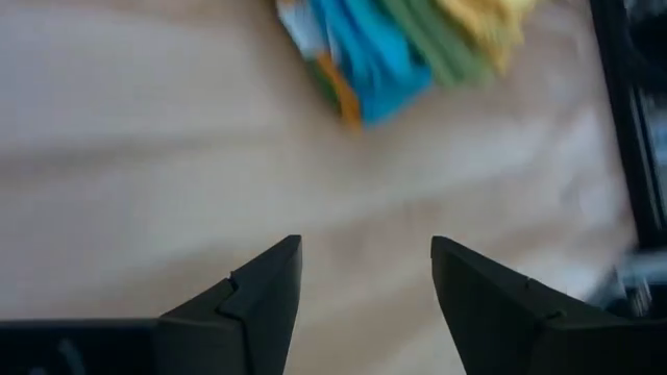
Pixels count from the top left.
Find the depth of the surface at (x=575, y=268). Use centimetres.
Approx. 32.5 cm.
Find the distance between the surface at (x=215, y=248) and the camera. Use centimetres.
Approx. 13.2 cm.
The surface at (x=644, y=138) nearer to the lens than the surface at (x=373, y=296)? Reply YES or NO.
NO.
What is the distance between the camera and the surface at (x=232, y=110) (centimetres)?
Approx. 14.2 cm.
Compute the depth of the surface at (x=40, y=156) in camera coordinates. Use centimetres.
Approx. 10.4 cm.
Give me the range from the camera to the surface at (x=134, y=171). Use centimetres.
Approx. 11.9 cm.
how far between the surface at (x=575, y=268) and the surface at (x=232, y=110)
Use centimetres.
Approx. 34.9 cm.
